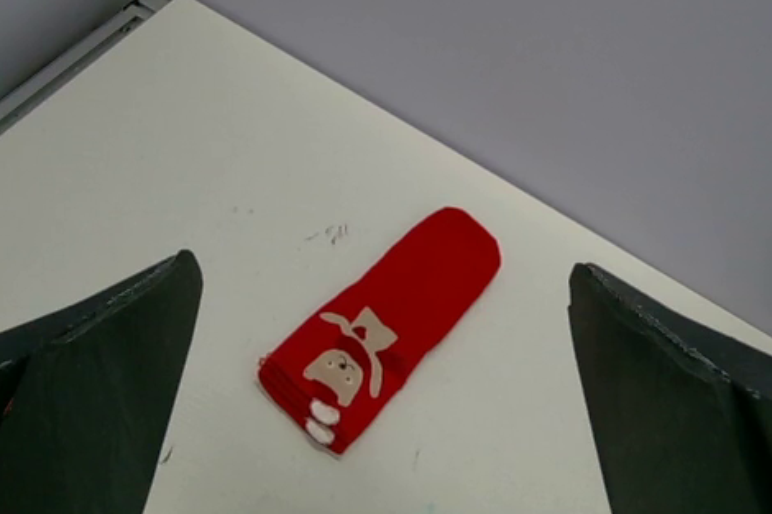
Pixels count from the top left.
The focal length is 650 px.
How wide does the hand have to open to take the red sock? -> I'd estimate 0.079 m.
